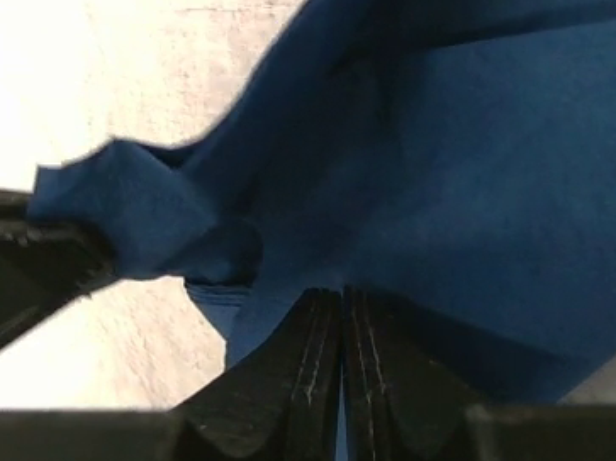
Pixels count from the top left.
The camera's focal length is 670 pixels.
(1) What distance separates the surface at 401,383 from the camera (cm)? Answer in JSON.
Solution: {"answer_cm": 8.9}
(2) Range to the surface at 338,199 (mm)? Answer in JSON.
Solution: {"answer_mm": 143}
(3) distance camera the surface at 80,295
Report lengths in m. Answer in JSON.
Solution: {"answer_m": 0.125}
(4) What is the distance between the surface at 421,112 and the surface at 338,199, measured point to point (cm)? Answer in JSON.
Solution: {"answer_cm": 2.7}
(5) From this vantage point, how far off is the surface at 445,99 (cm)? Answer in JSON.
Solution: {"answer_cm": 12.3}
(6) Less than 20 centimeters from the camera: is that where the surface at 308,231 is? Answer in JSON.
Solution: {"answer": true}
